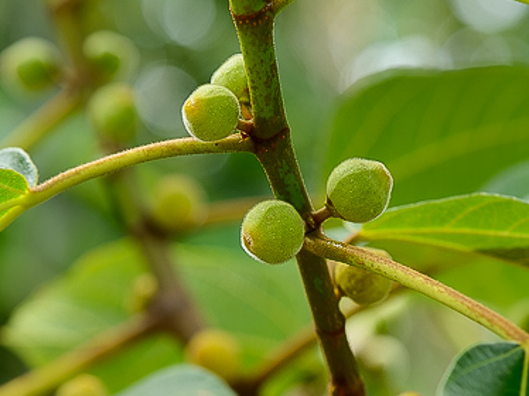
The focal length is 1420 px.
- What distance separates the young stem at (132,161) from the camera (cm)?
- 22.3 centimeters
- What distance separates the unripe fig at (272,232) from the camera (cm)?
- 22.1 centimeters
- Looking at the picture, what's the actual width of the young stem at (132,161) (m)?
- 0.003 meters
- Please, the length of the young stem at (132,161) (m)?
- 0.036 meters
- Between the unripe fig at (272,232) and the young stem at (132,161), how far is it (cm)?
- 2.5 centimeters
